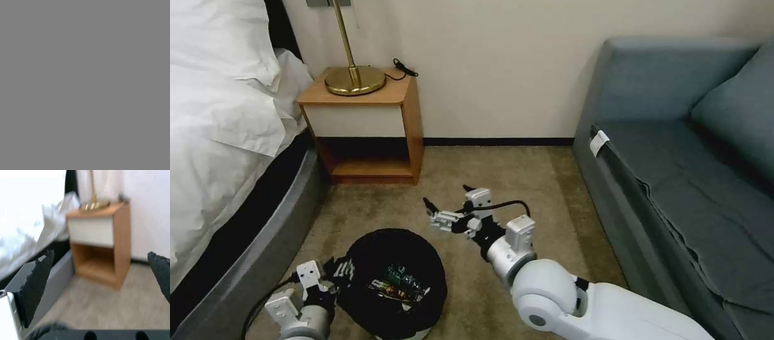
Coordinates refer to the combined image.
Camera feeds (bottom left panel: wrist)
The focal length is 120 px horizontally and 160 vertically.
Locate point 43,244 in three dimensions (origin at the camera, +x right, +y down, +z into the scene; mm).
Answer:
(-263, -52, 749)

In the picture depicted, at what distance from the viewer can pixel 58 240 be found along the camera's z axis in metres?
0.893

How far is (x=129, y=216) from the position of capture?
0.862m

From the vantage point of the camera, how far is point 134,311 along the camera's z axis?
2.194ft

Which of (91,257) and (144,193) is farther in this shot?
(91,257)

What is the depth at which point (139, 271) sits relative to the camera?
0.920 meters

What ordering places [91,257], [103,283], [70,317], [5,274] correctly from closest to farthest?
[5,274]
[70,317]
[103,283]
[91,257]

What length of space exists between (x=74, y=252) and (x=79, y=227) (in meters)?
0.200

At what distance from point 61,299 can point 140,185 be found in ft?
2.807

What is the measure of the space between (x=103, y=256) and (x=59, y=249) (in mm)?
415

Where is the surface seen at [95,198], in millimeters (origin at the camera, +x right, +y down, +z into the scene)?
(74, -303, 815)

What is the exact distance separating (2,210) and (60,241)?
39.6 cm

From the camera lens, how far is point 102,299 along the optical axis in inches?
31.06

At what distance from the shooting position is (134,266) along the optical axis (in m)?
0.975

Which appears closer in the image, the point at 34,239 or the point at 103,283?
the point at 34,239

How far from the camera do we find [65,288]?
37.21 inches

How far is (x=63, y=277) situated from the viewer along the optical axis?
0.904m

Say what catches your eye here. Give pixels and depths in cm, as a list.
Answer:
- wooden nightstand (98, 240): 75.2 cm
- bed (13, 240): 61.9 cm
